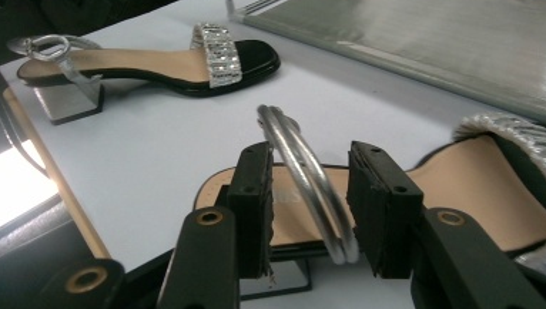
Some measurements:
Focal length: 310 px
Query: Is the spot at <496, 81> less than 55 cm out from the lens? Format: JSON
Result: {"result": true}
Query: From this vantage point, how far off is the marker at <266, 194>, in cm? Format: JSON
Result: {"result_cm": null}
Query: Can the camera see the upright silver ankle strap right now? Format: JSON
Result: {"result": true}
